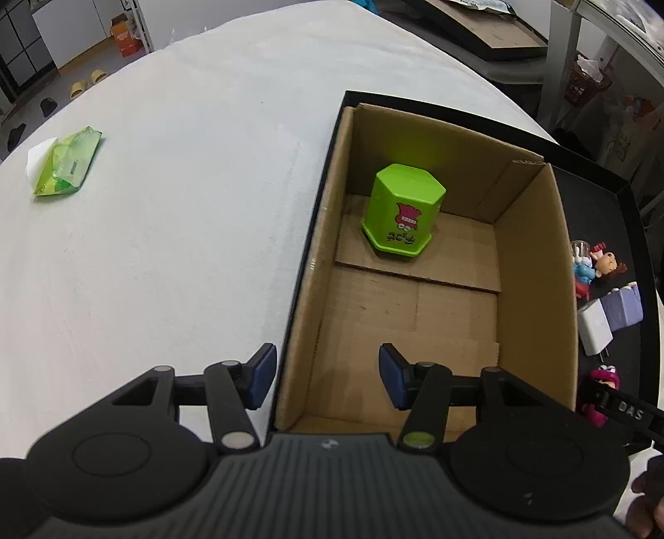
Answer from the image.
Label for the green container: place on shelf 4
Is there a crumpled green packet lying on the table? Yes, a green packet is lying on the left side of the table.
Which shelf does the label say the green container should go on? It should go on shelf 4.
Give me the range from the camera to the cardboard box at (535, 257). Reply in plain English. The depth is 6.8 inches.
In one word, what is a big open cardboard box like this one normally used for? Storage
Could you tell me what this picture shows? A black two-handed gripper setup faces an open cardboard box holding a green hexagonal container, on a white-covered table with small toys to the right.
